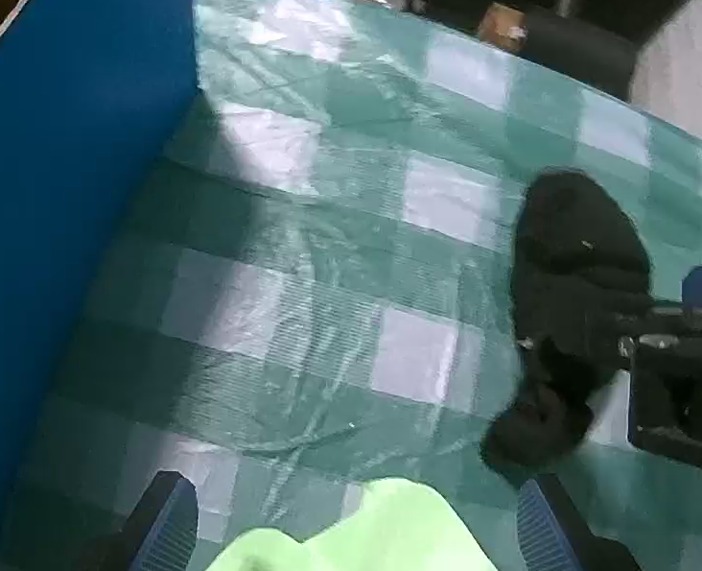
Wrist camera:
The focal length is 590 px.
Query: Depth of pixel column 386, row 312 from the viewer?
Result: 19.7 cm.
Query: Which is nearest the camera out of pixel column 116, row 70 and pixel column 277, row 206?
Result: Pixel column 116, row 70.
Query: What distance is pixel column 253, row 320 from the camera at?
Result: 18.9 cm.
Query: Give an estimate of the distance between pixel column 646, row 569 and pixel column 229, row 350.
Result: 17.5 cm.
